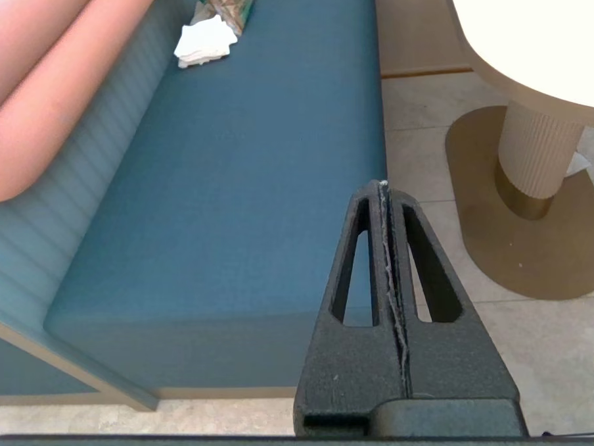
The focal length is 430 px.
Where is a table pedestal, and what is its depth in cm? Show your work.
Location: (540, 237)
Edges: (507, 108), (555, 299)
Span in pixels = √((555 − 507)² + (299 − 108)²) = 197 px
Real span ≈ 48.6 cm
Depth = focal length × real span / span in pixels = 430 × 48.6 / 197 = 106.1 cm
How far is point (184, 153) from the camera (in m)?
0.835
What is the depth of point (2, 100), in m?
0.577
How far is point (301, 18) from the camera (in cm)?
111.3
